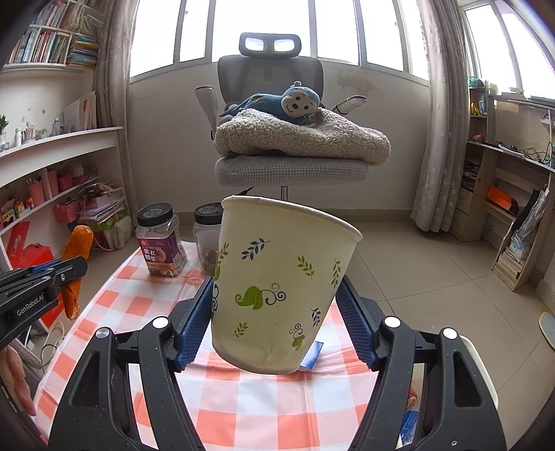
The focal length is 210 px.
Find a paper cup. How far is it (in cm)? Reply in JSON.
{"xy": [280, 295], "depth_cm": 8.5}
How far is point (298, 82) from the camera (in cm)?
56.1
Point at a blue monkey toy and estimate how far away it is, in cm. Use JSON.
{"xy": [278, 103], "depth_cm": 58.1}
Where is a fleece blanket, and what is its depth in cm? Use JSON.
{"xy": [301, 138], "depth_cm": 53.0}
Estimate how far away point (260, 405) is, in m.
0.220
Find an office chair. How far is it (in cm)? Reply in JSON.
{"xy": [291, 169], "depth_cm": 53.1}
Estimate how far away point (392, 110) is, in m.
1.116
